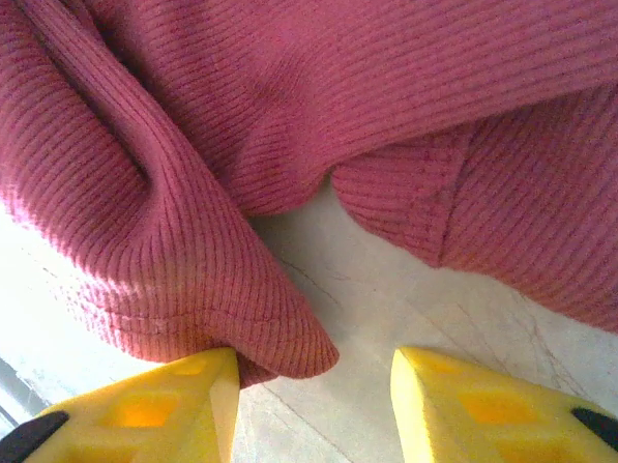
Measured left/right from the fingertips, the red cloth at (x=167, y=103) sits 1.2 inches left.
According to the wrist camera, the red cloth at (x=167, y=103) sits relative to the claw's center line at 2.2 inches up.
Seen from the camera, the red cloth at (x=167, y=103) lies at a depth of 3.4 inches.
